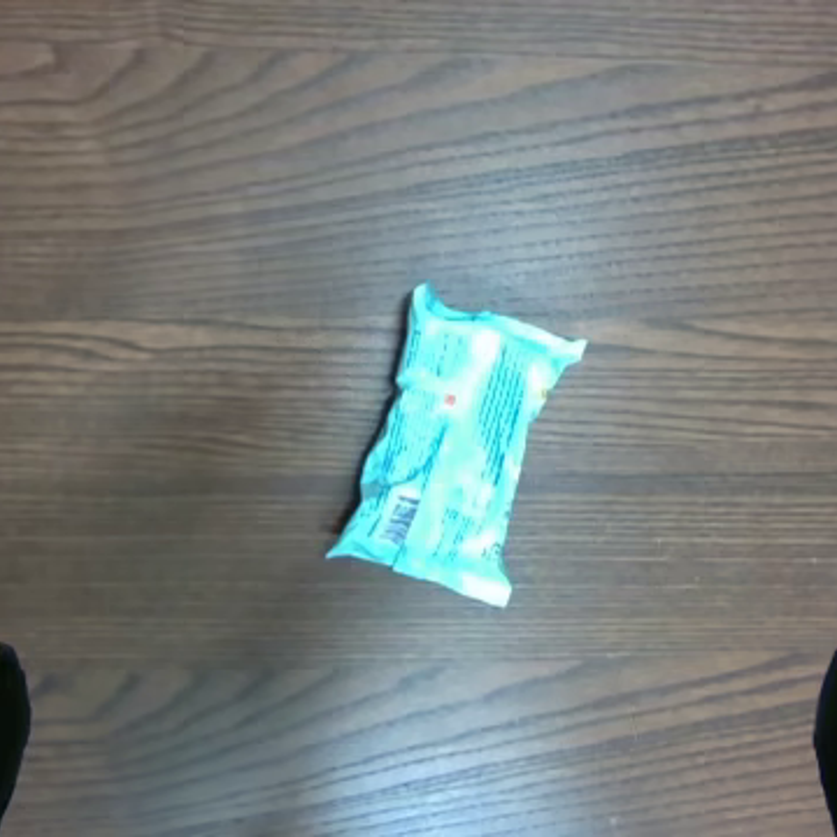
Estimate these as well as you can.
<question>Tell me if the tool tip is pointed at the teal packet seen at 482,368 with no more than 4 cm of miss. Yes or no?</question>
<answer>no</answer>
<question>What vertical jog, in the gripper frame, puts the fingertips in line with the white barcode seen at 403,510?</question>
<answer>10.8 cm down</answer>
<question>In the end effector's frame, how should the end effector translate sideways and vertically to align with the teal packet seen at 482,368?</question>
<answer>3.2 cm right, 5.2 cm down</answer>
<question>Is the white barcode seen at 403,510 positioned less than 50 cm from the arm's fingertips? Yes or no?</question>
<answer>yes</answer>
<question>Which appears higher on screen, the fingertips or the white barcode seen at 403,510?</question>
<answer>the white barcode seen at 403,510</answer>
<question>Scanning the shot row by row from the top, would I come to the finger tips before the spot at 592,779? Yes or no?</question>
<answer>yes</answer>
